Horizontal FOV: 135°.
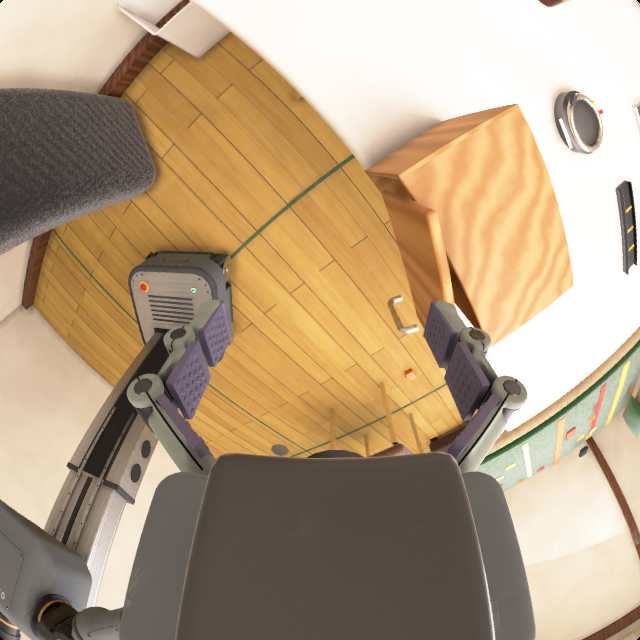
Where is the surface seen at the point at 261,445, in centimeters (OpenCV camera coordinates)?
(-44.7, 95.9, 189.2)

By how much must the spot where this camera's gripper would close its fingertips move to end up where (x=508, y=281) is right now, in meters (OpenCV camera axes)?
(0.170, -0.034, 0.067)

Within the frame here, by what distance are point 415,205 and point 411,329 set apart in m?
0.161

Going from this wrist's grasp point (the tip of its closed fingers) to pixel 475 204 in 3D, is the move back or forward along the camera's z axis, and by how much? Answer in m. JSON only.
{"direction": "forward", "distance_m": 0.034}

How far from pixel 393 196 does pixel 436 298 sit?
0.305 feet

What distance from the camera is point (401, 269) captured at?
1150 mm

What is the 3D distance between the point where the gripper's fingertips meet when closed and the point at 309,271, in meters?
1.043

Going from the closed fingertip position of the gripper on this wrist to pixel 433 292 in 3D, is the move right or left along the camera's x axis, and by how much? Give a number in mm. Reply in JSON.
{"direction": "right", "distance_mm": 82}

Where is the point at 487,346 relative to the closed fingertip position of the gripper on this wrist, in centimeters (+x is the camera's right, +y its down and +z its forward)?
(6.7, 1.3, -4.0)

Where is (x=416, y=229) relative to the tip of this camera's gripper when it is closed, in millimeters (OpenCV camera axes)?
(63, -62, 34)

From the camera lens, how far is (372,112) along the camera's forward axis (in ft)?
0.853

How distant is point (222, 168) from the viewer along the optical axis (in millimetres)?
917

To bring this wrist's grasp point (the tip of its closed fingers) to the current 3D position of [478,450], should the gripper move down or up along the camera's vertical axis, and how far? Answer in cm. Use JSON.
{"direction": "down", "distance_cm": 4.1}

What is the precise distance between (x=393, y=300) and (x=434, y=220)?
0.707 feet

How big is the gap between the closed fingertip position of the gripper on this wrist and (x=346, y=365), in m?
1.333

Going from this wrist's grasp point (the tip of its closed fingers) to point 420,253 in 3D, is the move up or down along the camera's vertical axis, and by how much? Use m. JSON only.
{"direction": "up", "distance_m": 0.048}

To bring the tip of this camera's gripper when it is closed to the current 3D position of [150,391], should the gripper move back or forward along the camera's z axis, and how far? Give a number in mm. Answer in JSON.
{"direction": "back", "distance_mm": 60}

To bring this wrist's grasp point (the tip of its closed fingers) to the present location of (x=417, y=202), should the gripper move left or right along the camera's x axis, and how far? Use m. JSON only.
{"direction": "right", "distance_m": 0.062}

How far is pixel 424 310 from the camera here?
256 mm

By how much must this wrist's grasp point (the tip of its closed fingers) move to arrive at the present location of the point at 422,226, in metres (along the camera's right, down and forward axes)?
(0.060, -0.057, 0.016)
